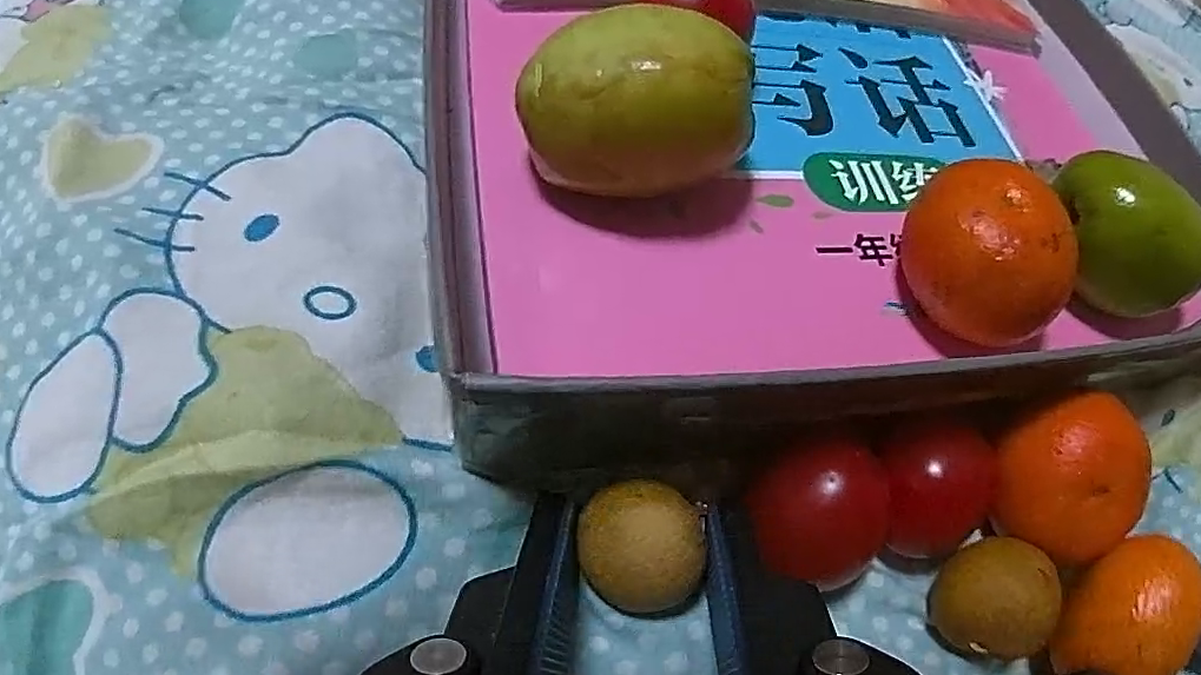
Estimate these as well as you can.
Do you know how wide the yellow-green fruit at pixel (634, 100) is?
roughly 4.6 cm
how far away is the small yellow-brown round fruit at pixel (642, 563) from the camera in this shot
roughly 10.9 cm
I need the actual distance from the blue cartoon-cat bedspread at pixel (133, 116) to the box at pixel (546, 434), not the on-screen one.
roughly 12.7 cm
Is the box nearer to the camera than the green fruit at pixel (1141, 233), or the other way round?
the box
